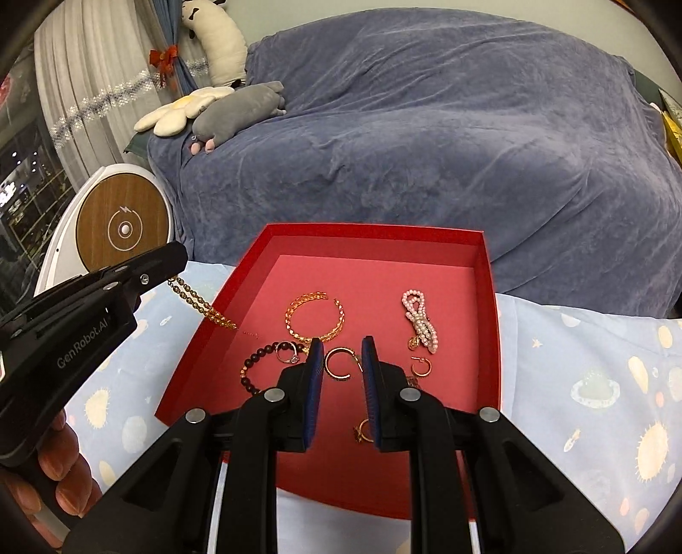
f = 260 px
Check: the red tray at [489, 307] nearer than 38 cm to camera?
yes
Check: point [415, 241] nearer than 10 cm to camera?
no
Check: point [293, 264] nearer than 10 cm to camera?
no
